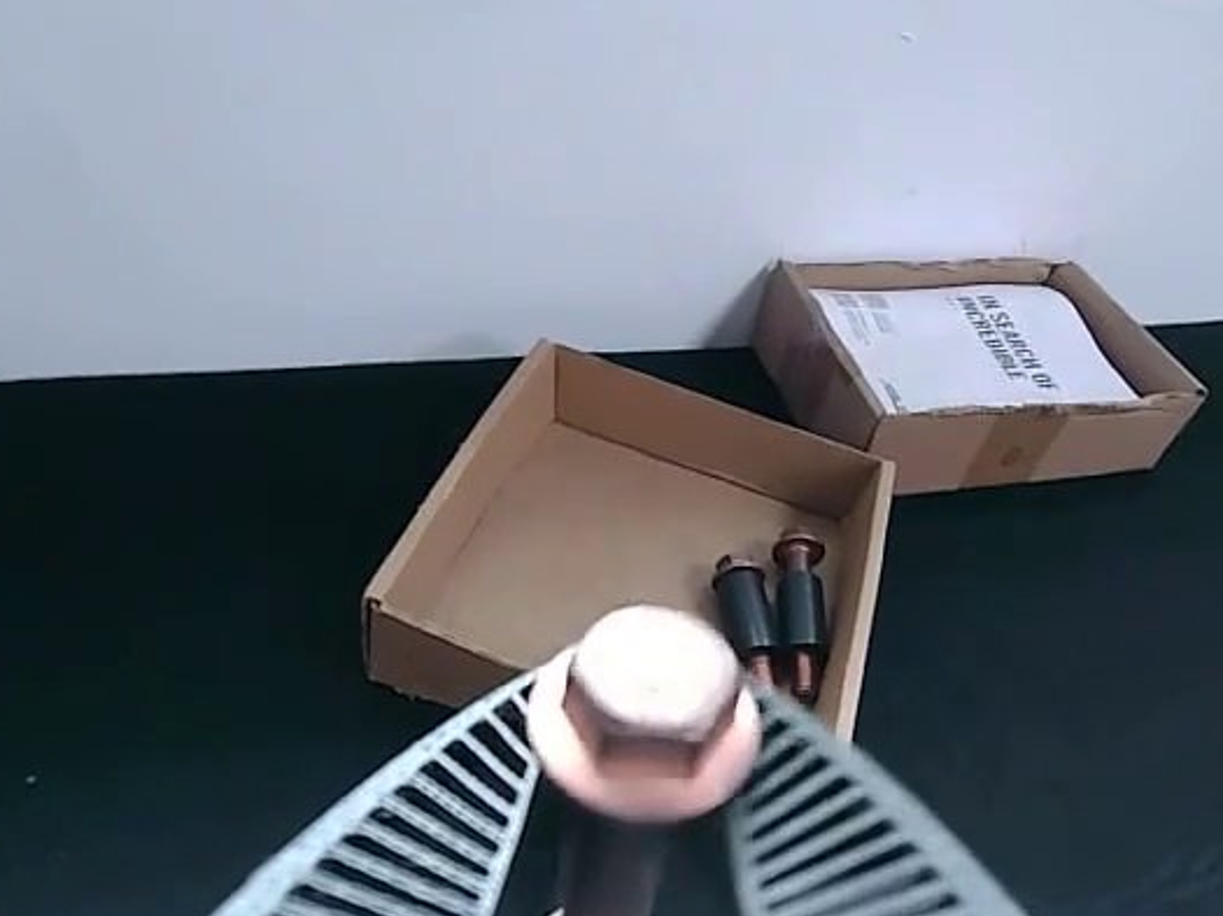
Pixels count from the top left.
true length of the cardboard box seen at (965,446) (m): 0.213
